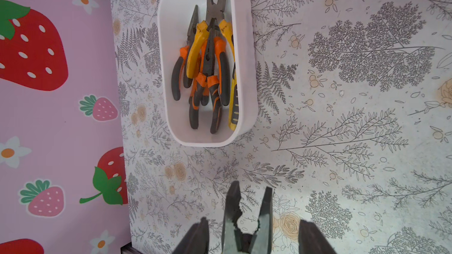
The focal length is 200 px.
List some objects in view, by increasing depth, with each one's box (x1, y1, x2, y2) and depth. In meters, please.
orange and black pliers: [189, 19, 226, 134], 0.347 m
orange and black pliers: [171, 5, 198, 101], 0.350 m

